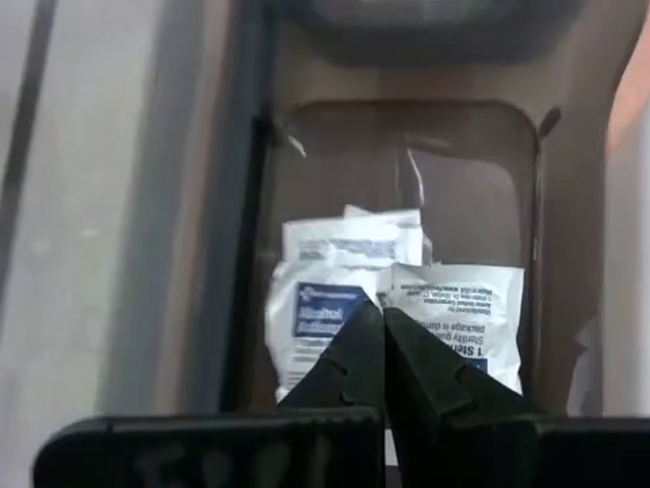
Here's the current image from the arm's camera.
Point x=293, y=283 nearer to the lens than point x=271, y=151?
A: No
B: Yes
B
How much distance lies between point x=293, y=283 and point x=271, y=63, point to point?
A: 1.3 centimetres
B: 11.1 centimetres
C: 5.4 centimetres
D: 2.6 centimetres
B
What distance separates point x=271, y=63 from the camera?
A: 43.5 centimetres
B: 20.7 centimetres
B
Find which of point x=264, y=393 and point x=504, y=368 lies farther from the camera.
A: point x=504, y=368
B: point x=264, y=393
B
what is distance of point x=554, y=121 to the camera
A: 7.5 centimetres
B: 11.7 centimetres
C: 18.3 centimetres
C
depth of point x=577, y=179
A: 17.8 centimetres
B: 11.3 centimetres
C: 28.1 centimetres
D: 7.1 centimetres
A
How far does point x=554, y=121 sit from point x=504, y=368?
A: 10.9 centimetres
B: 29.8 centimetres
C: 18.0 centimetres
A
